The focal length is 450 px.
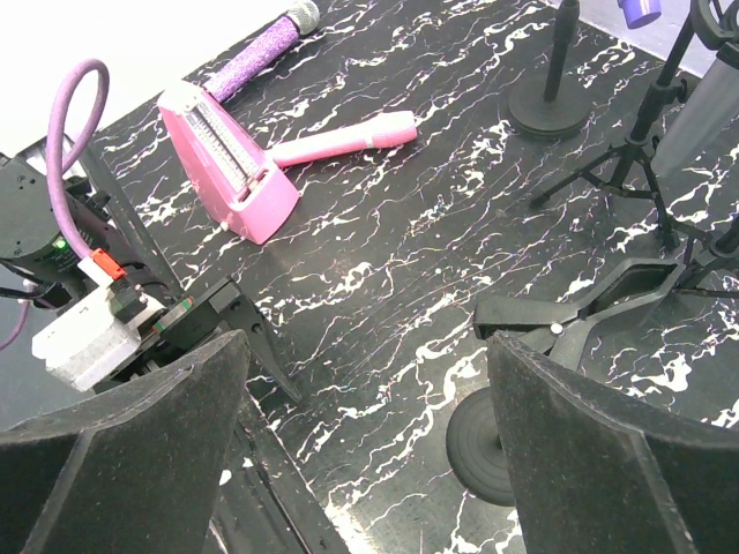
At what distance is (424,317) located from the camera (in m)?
0.511

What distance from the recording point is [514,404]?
0.119 metres

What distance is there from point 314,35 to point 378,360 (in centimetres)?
59.8

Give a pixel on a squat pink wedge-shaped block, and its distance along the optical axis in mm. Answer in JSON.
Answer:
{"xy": [226, 156], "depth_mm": 516}

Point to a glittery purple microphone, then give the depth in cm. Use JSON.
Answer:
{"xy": [261, 55], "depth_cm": 74.0}

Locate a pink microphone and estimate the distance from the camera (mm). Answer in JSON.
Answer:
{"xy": [342, 142], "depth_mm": 618}

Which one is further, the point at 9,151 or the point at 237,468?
the point at 9,151

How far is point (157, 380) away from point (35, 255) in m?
0.226

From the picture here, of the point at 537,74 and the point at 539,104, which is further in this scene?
the point at 537,74

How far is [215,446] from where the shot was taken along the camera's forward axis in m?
0.118

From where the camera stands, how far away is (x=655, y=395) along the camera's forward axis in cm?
43.3

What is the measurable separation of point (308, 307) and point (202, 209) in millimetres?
238

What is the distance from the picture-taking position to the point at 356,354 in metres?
0.507

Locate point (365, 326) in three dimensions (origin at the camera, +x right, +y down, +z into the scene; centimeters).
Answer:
(-0.5, 5.1, 52.0)

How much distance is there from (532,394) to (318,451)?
1.317 ft

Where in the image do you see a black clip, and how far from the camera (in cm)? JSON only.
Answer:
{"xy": [588, 312], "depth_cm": 17.4}

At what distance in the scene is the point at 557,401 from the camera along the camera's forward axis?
0.304 feet

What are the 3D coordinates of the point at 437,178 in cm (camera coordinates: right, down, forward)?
(8.8, -13.6, 59.7)

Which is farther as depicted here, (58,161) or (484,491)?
(484,491)

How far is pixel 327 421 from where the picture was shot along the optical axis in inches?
18.88

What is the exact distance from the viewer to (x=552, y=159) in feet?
1.893
